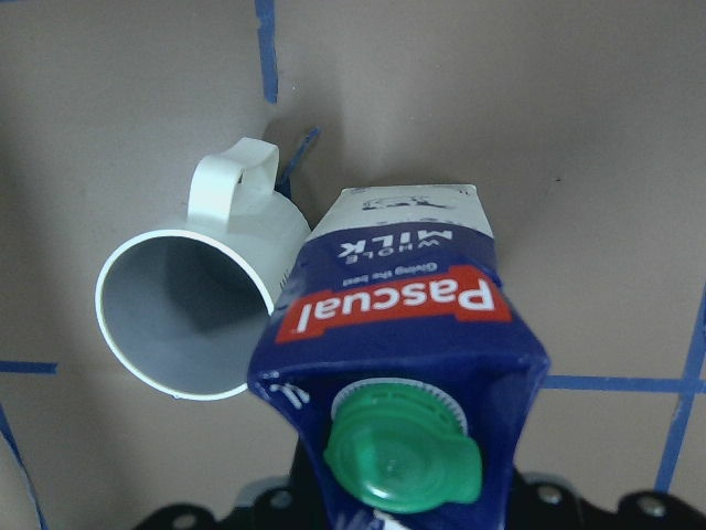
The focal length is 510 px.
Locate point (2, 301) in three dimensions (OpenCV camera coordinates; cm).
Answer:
(-24.3, 2.5, 35.2)

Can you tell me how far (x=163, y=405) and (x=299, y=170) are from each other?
204 mm

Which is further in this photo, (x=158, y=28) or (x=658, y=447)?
(x=658, y=447)

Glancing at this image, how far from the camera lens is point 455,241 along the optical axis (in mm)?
171

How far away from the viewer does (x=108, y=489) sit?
16.20 inches

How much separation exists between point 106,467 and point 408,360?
37.6cm

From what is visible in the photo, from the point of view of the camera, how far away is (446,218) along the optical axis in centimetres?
19.7

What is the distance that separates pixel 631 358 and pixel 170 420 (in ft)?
1.034

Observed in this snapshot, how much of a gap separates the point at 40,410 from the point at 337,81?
0.329 m

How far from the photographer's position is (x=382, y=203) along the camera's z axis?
230 mm

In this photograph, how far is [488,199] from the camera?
0.936ft

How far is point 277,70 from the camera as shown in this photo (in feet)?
0.890

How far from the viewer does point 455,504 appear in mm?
121

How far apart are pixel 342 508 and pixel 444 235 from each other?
9.3 centimetres

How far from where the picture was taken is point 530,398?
4.71 inches

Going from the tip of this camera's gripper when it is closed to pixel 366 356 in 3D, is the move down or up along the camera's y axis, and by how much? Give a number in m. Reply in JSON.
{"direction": "up", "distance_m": 0.036}

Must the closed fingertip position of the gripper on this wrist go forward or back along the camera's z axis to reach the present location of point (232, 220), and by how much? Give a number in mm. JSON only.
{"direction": "forward", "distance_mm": 66}

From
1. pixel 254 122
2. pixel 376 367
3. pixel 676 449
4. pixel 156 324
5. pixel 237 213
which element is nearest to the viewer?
pixel 376 367

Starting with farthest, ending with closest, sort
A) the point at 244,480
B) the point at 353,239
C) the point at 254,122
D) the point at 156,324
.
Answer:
the point at 244,480
the point at 254,122
the point at 156,324
the point at 353,239

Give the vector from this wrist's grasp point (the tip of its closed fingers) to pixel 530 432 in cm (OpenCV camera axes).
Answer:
(10.5, 5.4, 18.2)

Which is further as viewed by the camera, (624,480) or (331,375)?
(624,480)

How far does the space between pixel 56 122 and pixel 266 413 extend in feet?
0.746

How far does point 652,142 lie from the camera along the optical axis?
264 mm

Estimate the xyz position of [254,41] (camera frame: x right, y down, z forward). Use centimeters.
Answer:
(-5.3, -11.7, 26.7)

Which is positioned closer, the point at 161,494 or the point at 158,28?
the point at 158,28

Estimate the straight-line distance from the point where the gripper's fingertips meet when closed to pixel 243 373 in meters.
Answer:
0.104

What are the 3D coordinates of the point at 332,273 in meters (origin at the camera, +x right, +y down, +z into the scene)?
(-0.007, 0.003, 0.163)
